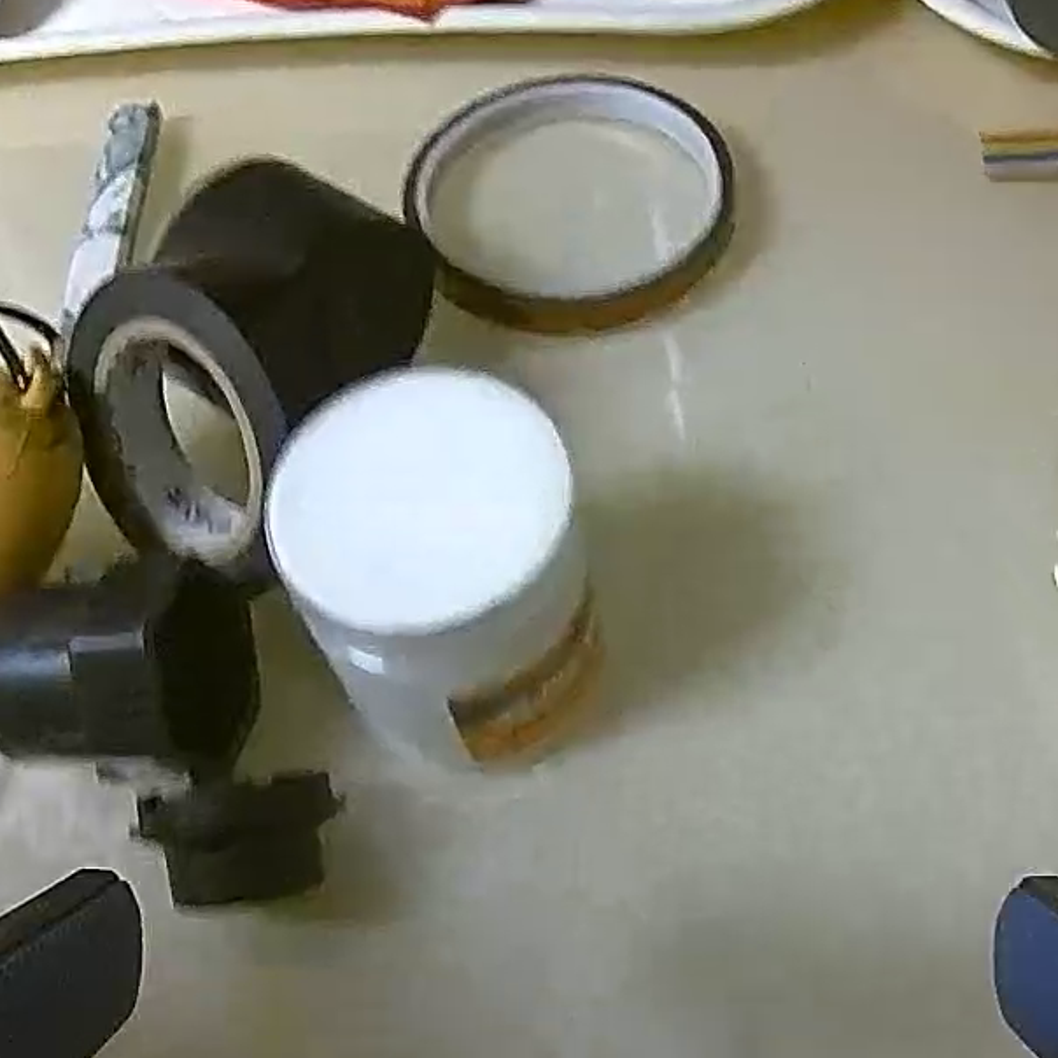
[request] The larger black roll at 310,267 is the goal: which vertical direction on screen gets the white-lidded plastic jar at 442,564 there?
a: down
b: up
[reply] b
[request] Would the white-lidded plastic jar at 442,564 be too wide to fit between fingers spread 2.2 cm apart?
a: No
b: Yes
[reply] b
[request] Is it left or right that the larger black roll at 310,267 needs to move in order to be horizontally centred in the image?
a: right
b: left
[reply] a
